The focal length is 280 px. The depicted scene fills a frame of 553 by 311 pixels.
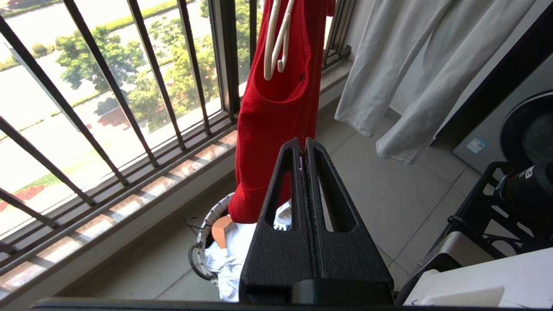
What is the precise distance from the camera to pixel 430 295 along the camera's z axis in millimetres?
378

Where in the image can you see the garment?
[277,120]

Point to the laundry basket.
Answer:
(199, 254)

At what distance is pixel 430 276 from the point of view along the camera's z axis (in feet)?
1.385

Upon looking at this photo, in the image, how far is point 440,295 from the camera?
1.180ft
